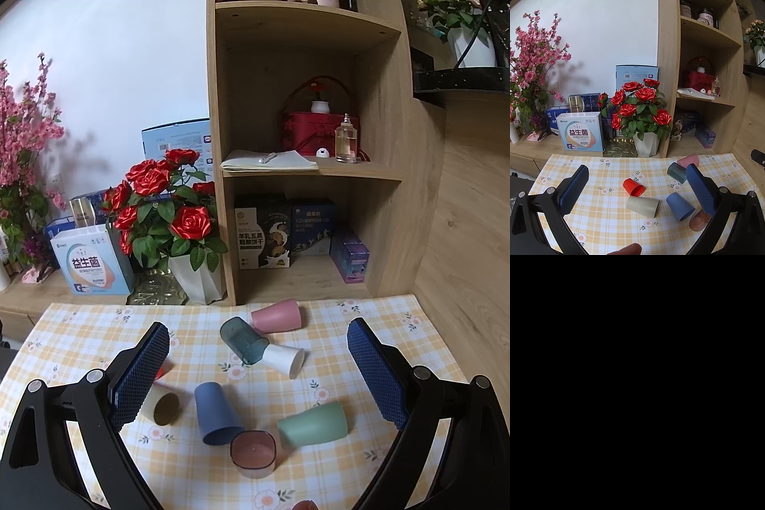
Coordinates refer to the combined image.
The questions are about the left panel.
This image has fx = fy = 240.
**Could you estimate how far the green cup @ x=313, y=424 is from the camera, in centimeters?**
approximately 29.4 cm

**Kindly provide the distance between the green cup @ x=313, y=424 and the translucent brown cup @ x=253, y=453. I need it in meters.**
approximately 0.103 m

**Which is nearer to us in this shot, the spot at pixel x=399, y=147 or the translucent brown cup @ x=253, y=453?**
the translucent brown cup @ x=253, y=453

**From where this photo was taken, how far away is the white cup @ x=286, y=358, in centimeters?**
approximately 42.0 cm

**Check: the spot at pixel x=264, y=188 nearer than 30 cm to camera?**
no

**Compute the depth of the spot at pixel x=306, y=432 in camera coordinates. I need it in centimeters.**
approximately 28.9 cm

